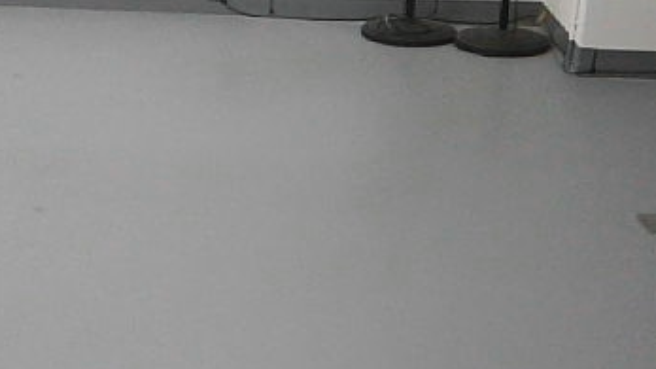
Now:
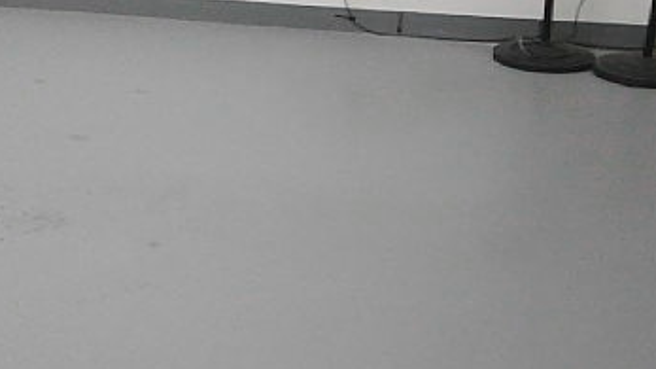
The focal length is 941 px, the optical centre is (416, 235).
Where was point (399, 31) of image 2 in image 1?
[271, 12]
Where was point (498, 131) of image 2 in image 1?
[366, 99]
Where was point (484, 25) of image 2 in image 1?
[352, 5]
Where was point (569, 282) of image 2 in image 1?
[430, 222]
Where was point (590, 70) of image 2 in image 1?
[452, 43]
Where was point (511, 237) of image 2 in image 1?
[378, 188]
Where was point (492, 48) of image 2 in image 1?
[360, 26]
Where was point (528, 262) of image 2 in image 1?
[393, 207]
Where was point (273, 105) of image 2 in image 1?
[150, 83]
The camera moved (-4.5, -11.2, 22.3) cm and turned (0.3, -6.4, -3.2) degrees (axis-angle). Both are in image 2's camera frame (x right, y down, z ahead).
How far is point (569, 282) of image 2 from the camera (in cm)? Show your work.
In image 1: (430, 222)
Lens distortion: small
Without the rotation = (430, 222) rotated by (-0.3, 6.4, 3.2) degrees = (536, 231)
Disparity in y = 231 - 282 = -51 px
Pixels from centre = 231 - 235 = -4 px
Depth = (focal length * move down - pixels from centre * move ahead) / disparity = (941 * (-11.2) - (-4) * 22.3) / (-51) = (-10539.2 - (-89.2)) / (-51) = -10450 / (-51) = 204.9 cm
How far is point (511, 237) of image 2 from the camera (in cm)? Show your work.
In image 1: (378, 188)
Lens distortion: small
Without the rotation = (378, 188) rotated by (-0.3, 6.4, 3.2) degrees = (486, 194)
Disparity in y = 194 - 237 = -43 px
Pixels from centre = 194 - 235 = -41 px
Depth = (focal length * move down - pixels from centre * move ahead) / disparity = (941 * (-11.2) - (-41) * 22.3) / (-43) = (-10539.2 - (-914.3)) / (-43) = -9624.9 / (-43) = 223.8 cm
